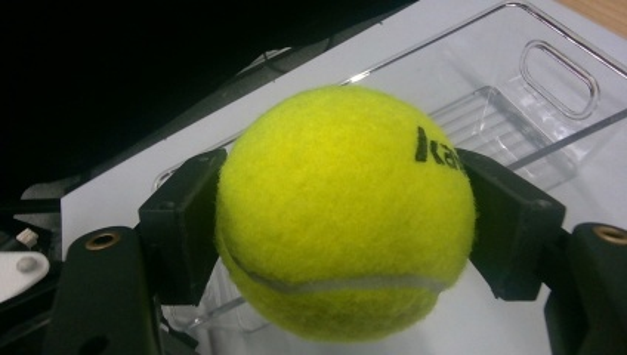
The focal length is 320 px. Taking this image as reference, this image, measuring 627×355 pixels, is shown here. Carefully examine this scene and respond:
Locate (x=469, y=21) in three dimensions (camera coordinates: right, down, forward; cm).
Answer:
(9.8, -9.8, 20.1)

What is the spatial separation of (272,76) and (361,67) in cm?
110.5

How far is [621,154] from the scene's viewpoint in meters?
0.209

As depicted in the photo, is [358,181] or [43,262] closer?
[358,181]

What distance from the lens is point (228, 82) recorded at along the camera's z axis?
4.358 ft

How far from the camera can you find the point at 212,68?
122.2cm

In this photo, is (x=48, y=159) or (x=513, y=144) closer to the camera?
(x=513, y=144)

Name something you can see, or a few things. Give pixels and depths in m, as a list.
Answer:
- tennis ball [343, 215]: 0.062 m

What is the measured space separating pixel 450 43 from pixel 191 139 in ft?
0.866

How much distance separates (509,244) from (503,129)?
0.198 meters

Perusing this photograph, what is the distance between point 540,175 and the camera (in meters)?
0.215

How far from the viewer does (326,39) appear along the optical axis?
135.9 centimetres

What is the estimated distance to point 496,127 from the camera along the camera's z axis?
241 millimetres

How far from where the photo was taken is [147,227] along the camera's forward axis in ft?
0.227

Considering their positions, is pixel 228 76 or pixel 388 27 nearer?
pixel 388 27

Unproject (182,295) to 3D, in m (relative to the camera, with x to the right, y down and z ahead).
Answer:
(-0.030, 0.027, 0.074)

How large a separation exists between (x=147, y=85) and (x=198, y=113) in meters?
0.225

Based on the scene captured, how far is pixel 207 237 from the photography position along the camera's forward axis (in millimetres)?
82
